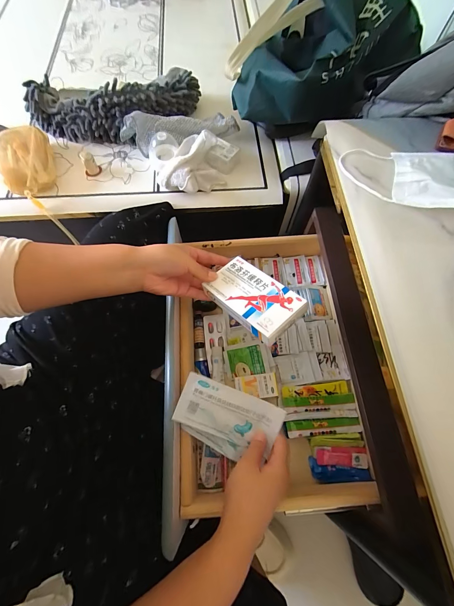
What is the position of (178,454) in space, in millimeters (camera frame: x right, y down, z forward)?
(-65, 204, 368)

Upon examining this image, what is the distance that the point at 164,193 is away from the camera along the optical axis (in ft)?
1.617

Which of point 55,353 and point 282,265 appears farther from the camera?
point 282,265

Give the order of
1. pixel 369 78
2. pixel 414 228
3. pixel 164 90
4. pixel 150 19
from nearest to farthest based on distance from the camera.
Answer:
pixel 414 228
pixel 369 78
pixel 164 90
pixel 150 19

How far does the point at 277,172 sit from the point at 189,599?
0.604 m

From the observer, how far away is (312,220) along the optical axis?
0.490 meters

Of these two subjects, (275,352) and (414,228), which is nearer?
(414,228)

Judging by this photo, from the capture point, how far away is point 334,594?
0.604 meters

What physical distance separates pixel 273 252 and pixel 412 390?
31.7cm

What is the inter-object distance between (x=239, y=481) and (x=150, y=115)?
600 mm

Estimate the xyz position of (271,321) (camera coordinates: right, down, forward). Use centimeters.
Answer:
(5.3, 2.2, 32.5)

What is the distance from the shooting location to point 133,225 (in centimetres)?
45.7

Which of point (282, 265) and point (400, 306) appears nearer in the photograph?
point (400, 306)

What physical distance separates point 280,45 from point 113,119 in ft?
1.069

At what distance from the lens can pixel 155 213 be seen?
0.467 metres

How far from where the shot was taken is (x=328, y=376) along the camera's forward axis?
45.5cm

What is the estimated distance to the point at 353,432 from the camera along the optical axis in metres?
0.422

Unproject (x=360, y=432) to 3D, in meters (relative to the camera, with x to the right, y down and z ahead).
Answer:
(0.207, 0.200, 0.422)

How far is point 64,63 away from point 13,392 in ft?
2.516

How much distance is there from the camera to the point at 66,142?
55.0 cm

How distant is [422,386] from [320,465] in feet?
0.652

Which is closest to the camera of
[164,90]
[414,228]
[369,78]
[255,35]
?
[414,228]

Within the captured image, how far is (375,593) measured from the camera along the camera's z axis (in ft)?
1.920
